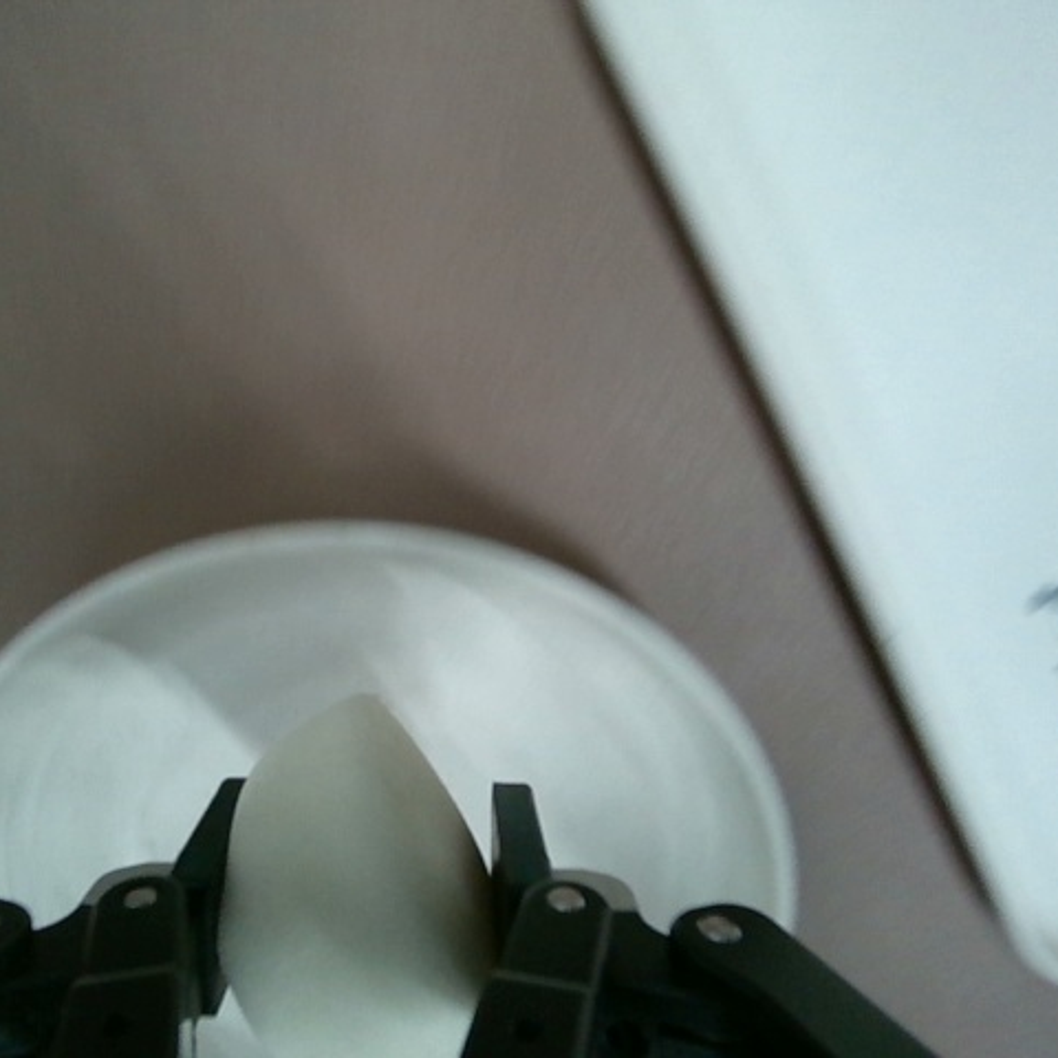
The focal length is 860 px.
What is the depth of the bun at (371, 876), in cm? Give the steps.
True size: about 3.9 cm
Edges: (228, 876), (486, 876)
Apparent size = 486 - 228 = 258 px
Depth = focal length * true size / apparent size = 860 * 3.9 / 258 = 13.0 cm
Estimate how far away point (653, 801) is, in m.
0.204
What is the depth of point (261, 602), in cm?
18.4
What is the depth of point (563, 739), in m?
0.198
